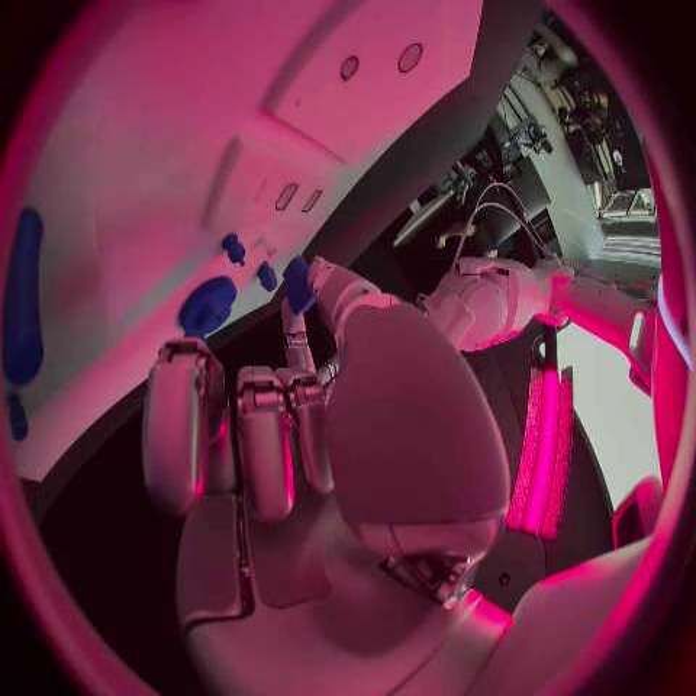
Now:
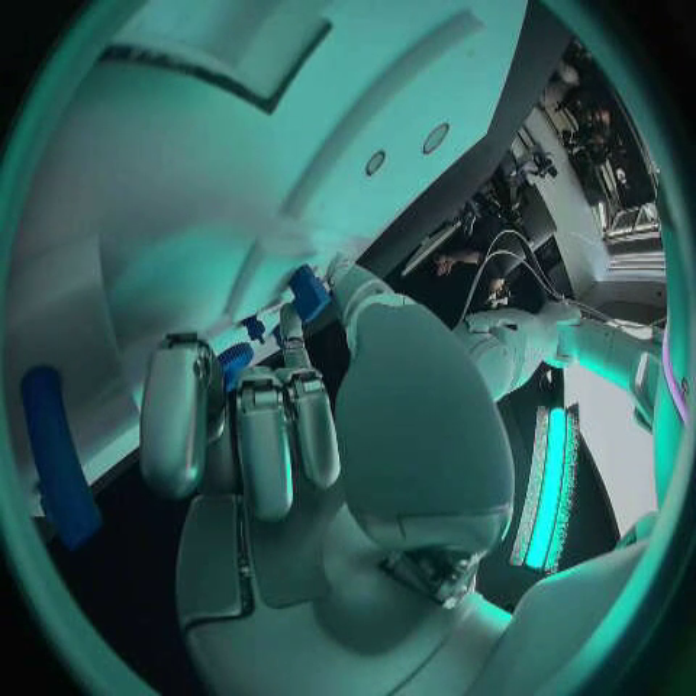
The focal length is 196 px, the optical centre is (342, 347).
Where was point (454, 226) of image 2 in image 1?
[446, 195]
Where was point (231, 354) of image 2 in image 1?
[210, 286]
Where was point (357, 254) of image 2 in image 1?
[340, 188]
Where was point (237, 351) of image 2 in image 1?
[216, 284]
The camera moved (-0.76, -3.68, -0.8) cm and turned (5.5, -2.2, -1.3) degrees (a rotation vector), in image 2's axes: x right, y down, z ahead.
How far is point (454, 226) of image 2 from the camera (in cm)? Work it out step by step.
Match in image 1: (446, 195)
Lens distortion: too large to triangulate
Depth ≈ 118.2 cm
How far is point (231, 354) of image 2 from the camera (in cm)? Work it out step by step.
Match in image 1: (210, 286)
Lens distortion: too large to triangulate
Depth ≈ 16.6 cm
